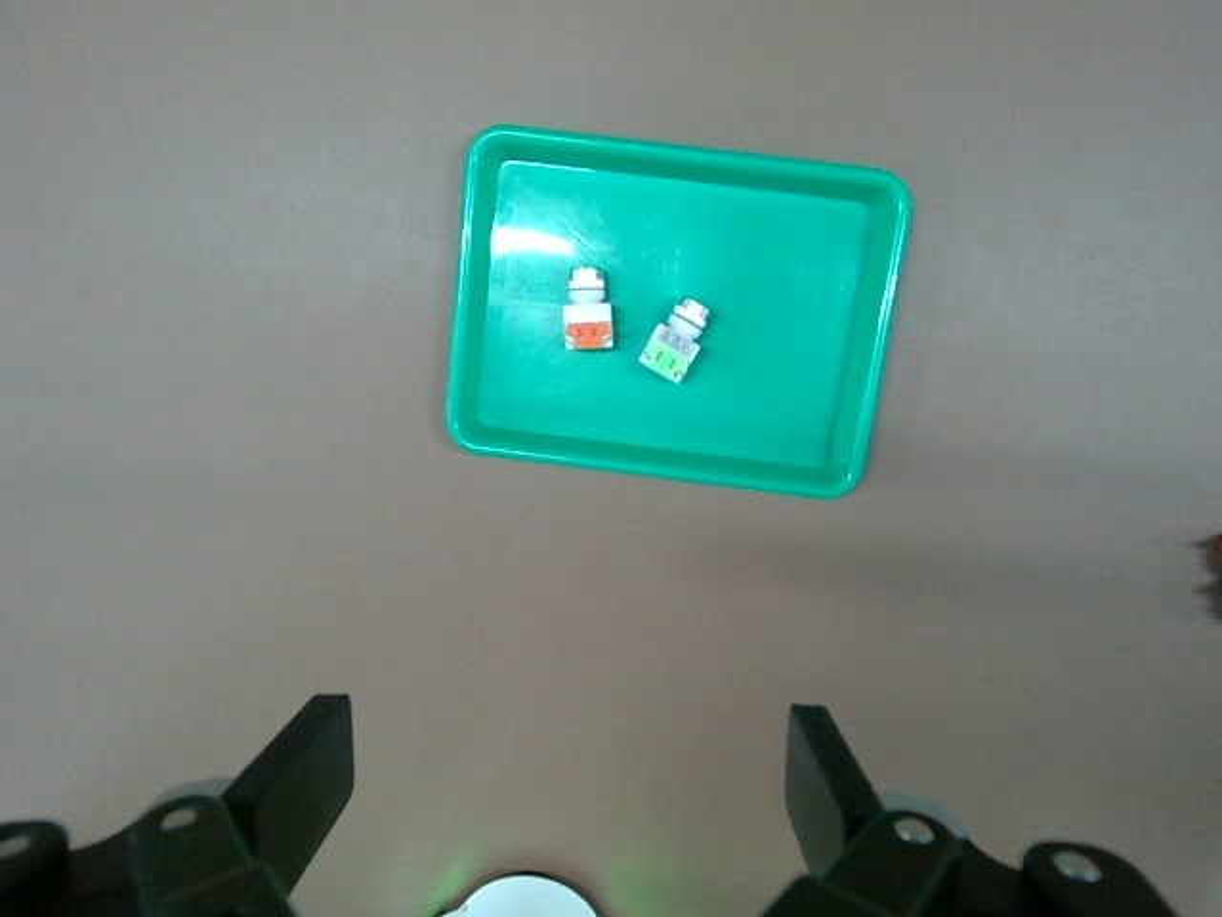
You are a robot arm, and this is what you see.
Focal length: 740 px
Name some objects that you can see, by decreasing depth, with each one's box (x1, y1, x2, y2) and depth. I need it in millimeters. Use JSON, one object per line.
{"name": "green plastic tray", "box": [447, 126, 911, 497], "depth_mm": 586}
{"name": "small white bottle", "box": [640, 298, 708, 384], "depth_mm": 573}
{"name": "small white bottle", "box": [563, 267, 613, 350], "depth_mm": 571}

